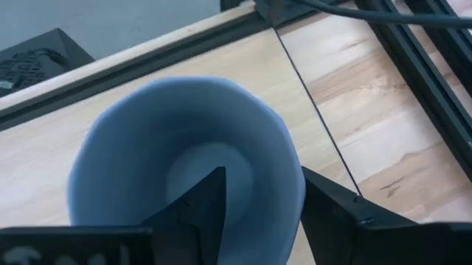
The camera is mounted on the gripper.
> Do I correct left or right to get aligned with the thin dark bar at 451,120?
right
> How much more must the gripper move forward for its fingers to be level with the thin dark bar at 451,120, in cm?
roughly 12.3 cm
